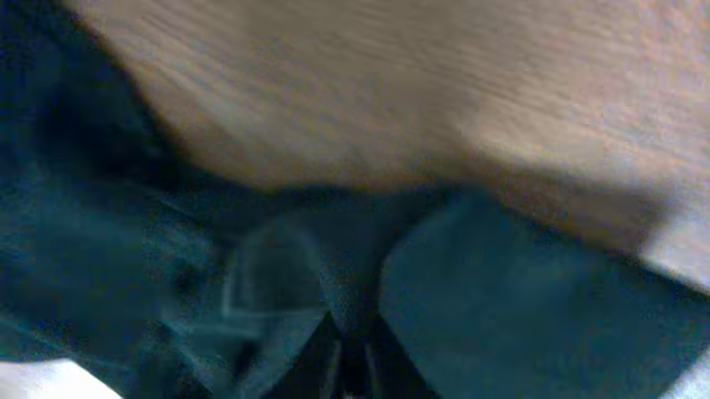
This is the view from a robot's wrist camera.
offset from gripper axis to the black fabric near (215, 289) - 57 millimeters to the left; 26 millimeters down
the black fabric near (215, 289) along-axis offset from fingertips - 48 millimeters
